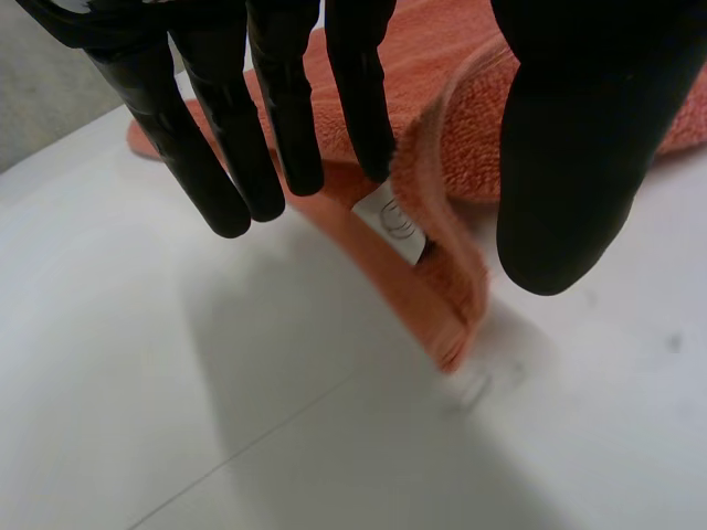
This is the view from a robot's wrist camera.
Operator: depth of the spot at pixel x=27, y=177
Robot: Around 0.457 meters.
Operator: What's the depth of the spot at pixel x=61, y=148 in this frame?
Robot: Around 0.487 meters.
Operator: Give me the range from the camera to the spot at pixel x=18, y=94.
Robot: Around 0.492 meters.
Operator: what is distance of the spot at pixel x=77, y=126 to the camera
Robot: Around 0.530 meters.
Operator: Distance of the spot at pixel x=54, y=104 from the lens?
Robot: Around 0.510 meters.
